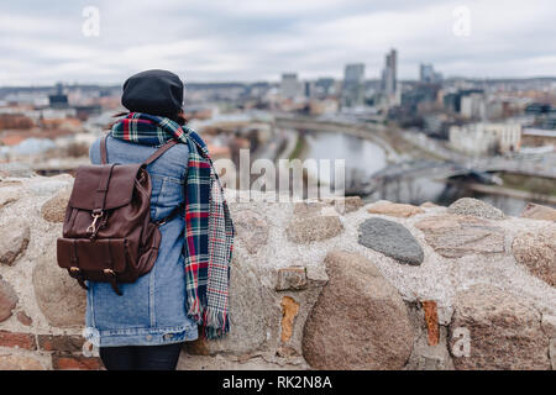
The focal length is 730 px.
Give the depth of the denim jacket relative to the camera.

242 cm

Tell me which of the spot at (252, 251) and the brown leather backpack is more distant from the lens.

the spot at (252, 251)

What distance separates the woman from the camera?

251 cm

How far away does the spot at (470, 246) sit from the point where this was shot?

291 cm

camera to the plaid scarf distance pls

251 cm

